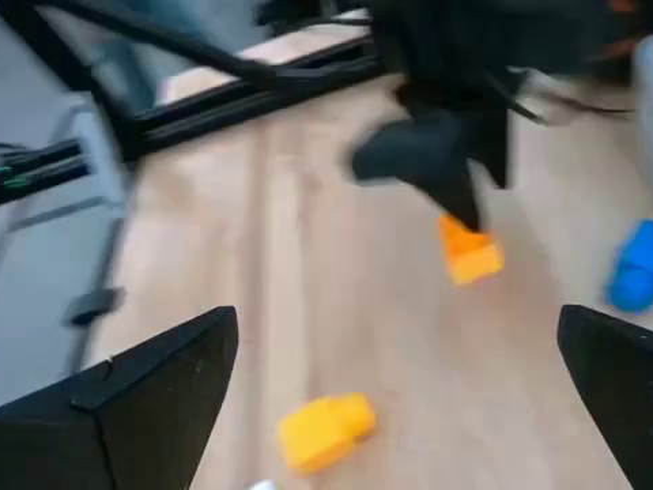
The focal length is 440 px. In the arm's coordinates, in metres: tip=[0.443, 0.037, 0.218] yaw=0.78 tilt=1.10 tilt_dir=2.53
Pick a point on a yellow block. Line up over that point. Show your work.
Yellow block: at (475, 253)
Going straight down, the gripper lands: below the picture
Gap right in the picture: about 0.024 m
Gap up in the picture: about 0.124 m
Picture right, in the arm's axes = (cos(yaw), sin(yaw)) = (cos(0.78), sin(0.78)) = (0.711, 0.703)
Picture up, in the arm's axes = (-sin(yaw), cos(yaw)) = (-0.703, 0.711)
Move = gap right * picture right + gap up * picture up = 0.024 * (0.711, 0.703) + 0.124 * (-0.703, 0.711) = (-0.070, 0.105) m
Goal = tip + move = (0.443, 0.037) + (-0.070, 0.105) = (0.373, 0.142) m
Distance to move = sqrt((-0.070)^2 + 0.105^2) = 0.126 m
Lined up to begin with (within 0.02 m)? 0.126 >= 0.02, so no
